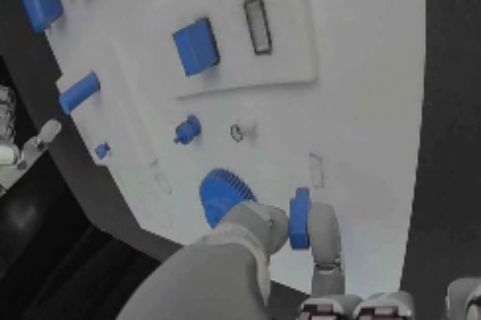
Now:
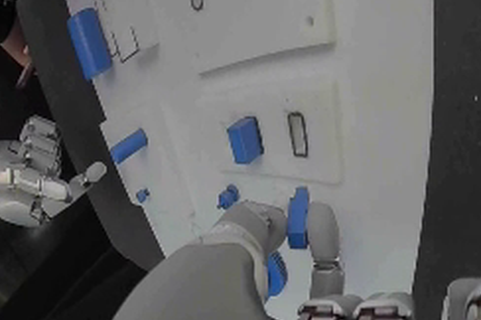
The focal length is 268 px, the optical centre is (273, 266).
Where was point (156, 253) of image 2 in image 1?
[129, 220]
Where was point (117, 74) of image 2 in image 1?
[68, 19]
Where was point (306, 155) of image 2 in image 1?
[270, 50]
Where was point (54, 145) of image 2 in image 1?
[6, 110]
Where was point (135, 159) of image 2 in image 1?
[88, 106]
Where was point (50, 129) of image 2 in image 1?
[3, 94]
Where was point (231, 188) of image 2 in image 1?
[191, 119]
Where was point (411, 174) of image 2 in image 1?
[404, 56]
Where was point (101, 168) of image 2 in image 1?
[55, 126]
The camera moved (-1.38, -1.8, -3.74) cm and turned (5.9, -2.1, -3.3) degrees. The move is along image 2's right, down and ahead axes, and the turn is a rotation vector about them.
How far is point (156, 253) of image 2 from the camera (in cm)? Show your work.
Match in image 1: (129, 220)
Lens distortion: too large to triangulate
Depth ≈ 45.3 cm
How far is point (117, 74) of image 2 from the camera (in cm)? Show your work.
Match in image 1: (68, 19)
Lens distortion: too large to triangulate
Depth ≈ 24.7 cm
